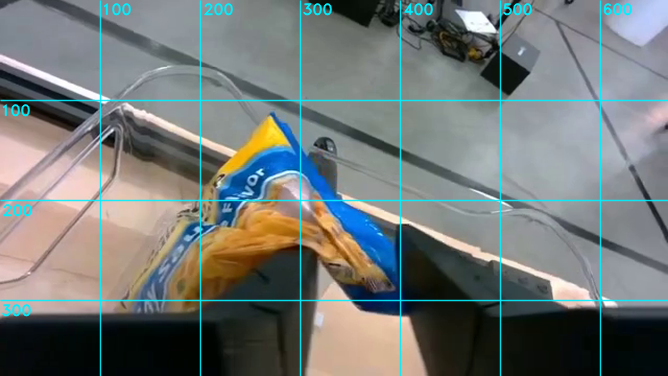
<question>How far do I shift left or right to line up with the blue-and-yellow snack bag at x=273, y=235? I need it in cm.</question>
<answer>2.7 cm to the left.</answer>
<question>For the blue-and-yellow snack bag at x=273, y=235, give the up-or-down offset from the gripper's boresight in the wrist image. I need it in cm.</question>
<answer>0.9 cm up.</answer>
